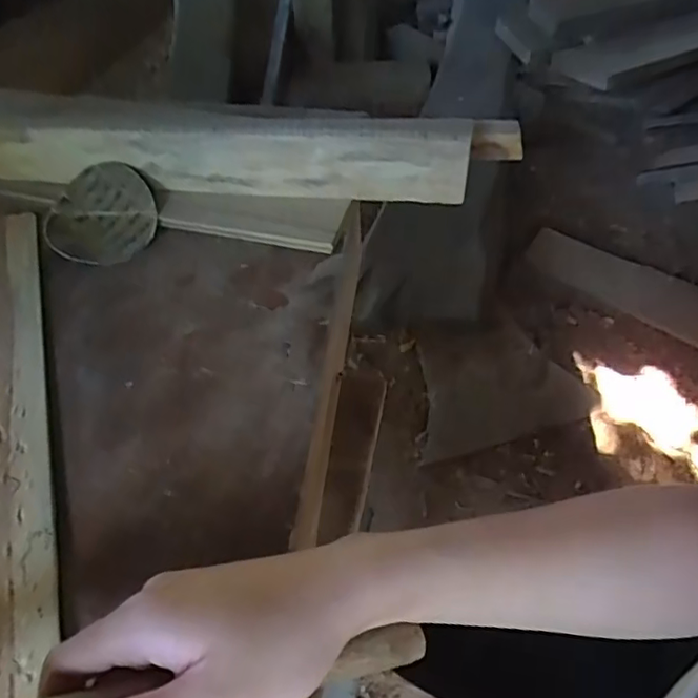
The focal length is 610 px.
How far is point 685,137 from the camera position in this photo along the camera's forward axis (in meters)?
1.451

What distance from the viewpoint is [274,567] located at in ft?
0.931

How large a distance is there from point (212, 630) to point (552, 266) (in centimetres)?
128.5

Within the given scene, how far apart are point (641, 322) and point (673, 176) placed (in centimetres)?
38.0

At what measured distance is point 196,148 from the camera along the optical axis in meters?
0.492

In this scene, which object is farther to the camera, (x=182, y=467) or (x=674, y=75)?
(x=674, y=75)

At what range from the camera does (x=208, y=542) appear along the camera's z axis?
1.152 ft

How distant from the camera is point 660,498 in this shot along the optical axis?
1.189 feet

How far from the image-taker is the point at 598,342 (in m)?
1.299

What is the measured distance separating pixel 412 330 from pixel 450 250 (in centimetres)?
20.1

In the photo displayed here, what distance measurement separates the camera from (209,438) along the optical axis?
38.8 cm

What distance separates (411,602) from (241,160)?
35.3cm

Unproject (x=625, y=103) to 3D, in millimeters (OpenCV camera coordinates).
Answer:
(638, -565, 1413)

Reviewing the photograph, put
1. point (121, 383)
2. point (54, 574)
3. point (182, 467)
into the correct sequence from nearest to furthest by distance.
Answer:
point (54, 574) < point (182, 467) < point (121, 383)

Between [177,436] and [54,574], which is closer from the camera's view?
[54,574]

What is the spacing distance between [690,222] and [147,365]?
4.530 feet

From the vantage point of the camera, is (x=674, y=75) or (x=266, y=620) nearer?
(x=266, y=620)

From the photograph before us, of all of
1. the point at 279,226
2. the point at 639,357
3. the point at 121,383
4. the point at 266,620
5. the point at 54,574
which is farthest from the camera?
the point at 639,357

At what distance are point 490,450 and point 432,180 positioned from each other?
79.7cm

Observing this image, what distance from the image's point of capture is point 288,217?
1.601 feet

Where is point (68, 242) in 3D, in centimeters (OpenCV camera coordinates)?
(-22.8, -8.7, 49.9)

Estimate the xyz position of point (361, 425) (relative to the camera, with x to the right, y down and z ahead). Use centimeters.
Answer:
(1.0, 6.1, 49.0)

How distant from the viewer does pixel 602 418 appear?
1.173 metres
